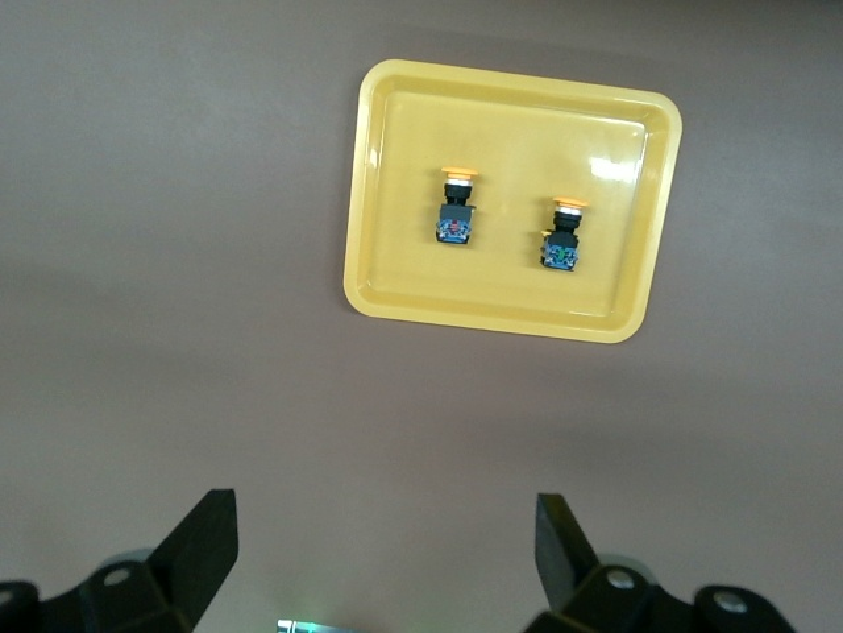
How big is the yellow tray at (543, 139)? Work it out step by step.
Physical span ~ 33.0 cm
Edges: (352, 183), (661, 222)
Span in pixels = sqrt((661 - 352)**2 + (222 - 183)**2) = 311 px
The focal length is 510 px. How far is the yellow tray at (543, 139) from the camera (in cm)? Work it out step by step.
Distance from the camera = focal length * physical span / span in pixels = 510 * 33.0 / 311 = 54.1 cm
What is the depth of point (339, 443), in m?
0.619
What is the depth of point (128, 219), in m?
0.566
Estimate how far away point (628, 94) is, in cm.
51.8
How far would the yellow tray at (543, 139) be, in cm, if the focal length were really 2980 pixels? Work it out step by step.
Distance from the camera = focal length * physical span / span in pixels = 2980 * 33.0 / 311 = 316.2 cm
